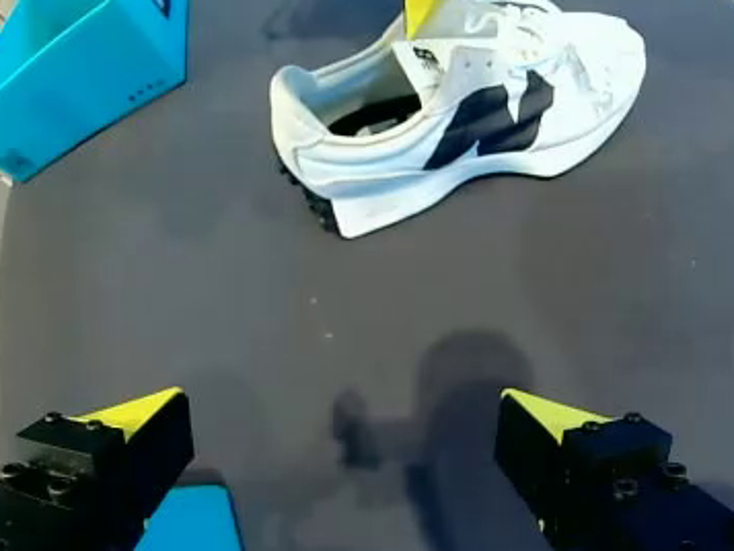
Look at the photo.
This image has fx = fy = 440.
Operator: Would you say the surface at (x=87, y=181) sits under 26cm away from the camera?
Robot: no
